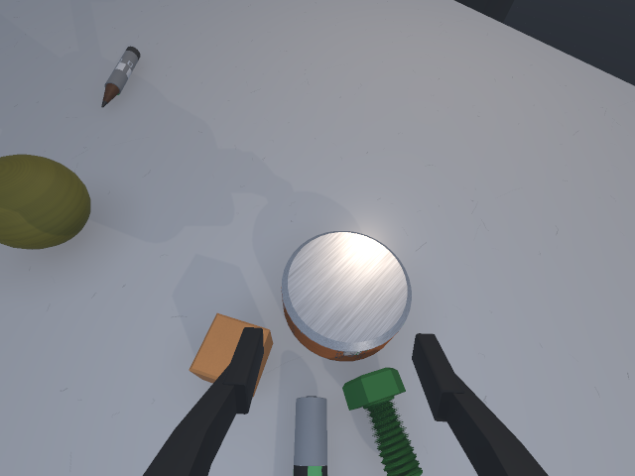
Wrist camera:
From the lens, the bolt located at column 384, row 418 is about 17.2 centimeters away.
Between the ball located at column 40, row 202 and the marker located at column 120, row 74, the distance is 22.2 centimeters.
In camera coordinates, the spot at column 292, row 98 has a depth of 36.4 centimeters.
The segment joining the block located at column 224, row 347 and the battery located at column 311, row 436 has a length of 6.7 centimeters.
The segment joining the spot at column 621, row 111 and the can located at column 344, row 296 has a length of 45.1 centimeters.
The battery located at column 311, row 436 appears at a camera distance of 16.7 centimeters.
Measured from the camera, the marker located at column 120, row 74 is 34.8 centimeters away.
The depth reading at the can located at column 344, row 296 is 19.5 centimeters.
